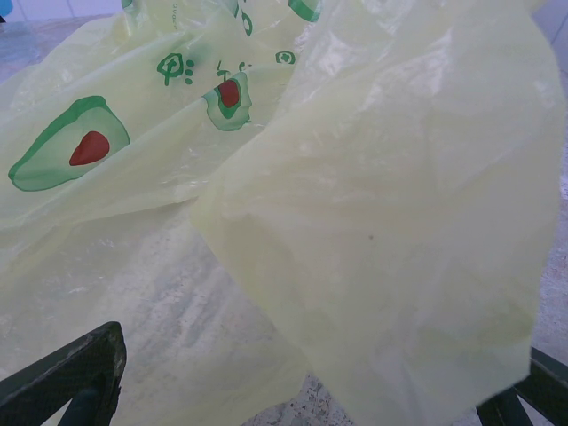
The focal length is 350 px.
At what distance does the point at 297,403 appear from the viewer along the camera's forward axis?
4.68 inches

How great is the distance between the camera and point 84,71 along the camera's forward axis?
20.3cm

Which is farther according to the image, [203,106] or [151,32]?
[151,32]

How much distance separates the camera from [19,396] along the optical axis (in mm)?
61

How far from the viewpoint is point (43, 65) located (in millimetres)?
202

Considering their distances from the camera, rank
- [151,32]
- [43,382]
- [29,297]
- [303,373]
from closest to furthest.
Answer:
[43,382] → [303,373] → [29,297] → [151,32]

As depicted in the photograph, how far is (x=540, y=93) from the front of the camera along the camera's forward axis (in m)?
0.174

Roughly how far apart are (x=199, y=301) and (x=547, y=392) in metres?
0.120

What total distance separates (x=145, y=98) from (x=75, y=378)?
0.145 metres

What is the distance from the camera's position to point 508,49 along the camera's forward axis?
18.0 cm

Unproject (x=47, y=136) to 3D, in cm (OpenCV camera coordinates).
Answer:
(-10.0, -3.2, 14.3)

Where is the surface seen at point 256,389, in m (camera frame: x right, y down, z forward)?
(-0.011, 0.062, 0.123)

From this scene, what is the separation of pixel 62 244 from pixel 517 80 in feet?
0.802

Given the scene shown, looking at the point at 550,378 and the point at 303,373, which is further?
the point at 303,373

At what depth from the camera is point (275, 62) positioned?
9.93 inches

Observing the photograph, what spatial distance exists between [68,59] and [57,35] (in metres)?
0.244

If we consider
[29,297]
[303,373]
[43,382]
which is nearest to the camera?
[43,382]

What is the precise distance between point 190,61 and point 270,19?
3.53 inches

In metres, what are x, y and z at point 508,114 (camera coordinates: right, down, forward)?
(0.111, -0.050, 0.172)

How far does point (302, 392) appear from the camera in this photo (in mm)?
121

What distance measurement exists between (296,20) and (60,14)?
37.4 centimetres

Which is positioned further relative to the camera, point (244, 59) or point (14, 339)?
point (244, 59)

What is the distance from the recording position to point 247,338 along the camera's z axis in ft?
0.446
